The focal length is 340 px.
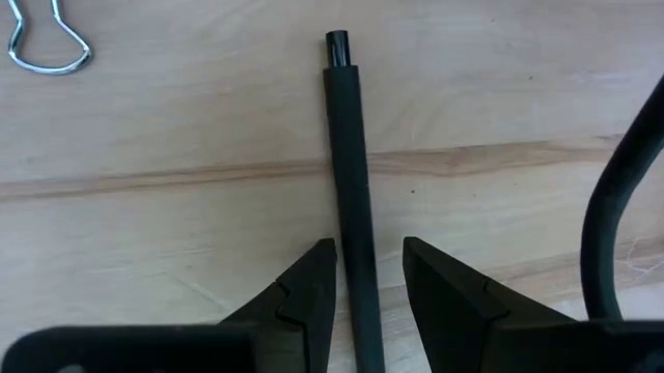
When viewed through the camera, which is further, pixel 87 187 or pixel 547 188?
pixel 547 188

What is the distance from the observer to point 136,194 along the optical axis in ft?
0.264

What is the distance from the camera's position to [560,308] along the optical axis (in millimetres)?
123

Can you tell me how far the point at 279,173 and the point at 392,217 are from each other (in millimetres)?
35

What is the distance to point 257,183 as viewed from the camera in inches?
3.42

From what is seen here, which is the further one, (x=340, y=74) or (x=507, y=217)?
(x=507, y=217)

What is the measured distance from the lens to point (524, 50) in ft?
0.315

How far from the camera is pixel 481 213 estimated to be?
10.5 centimetres

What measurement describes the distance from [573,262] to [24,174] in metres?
0.163

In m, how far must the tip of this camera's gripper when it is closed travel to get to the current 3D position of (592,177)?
0.081

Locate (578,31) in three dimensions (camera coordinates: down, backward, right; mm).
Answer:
(-47, -99, 72)

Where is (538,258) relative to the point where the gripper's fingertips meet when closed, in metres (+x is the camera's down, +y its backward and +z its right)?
(0.005, -0.005, 0.060)

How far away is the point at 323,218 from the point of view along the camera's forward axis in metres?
0.093

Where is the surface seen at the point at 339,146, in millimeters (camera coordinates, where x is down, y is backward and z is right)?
(-11, -87, 1)

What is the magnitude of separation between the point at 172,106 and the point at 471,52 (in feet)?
0.260

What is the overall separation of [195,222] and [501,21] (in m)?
0.099

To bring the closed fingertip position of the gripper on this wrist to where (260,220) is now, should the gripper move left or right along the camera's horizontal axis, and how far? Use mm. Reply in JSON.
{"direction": "left", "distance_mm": 30}

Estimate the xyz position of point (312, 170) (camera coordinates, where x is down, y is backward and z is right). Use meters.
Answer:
(-0.005, -0.089, -0.006)

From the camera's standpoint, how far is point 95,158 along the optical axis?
0.252 feet

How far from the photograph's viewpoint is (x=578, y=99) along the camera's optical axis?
104mm

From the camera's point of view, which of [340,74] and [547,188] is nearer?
[340,74]

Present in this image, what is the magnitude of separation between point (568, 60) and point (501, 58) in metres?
0.023

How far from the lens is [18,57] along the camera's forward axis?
6.9 cm

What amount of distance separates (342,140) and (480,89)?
44mm

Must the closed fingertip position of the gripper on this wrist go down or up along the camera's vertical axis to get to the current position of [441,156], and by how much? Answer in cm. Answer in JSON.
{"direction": "up", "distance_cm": 2.9}
